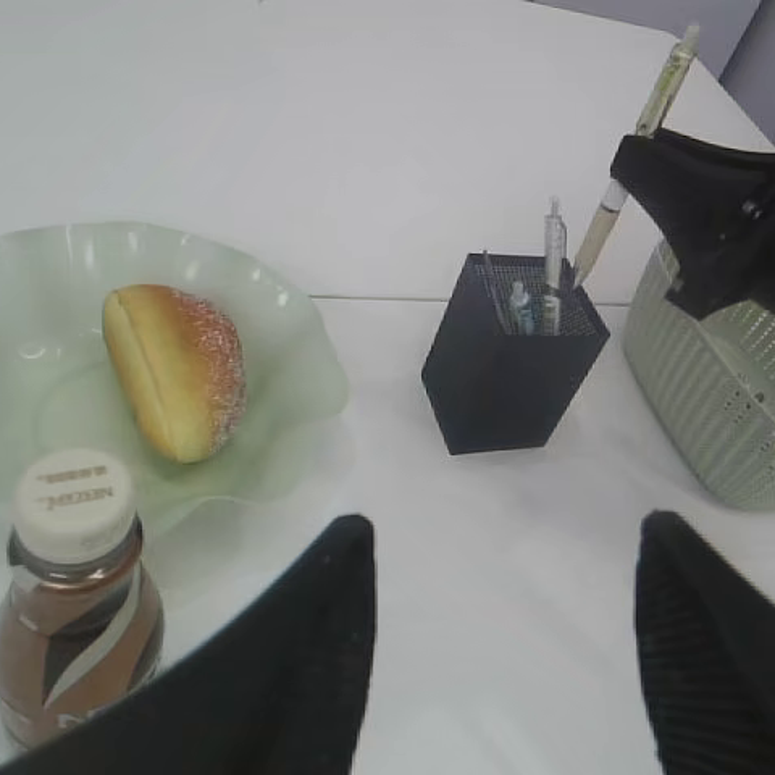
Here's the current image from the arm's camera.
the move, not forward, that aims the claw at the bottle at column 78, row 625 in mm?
Left by 136 millimeters and down by 98 millimeters
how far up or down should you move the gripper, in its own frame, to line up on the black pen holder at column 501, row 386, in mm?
Down by 109 millimeters
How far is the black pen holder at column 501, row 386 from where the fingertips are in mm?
344 millimeters
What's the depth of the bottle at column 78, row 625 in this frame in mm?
256 millimeters
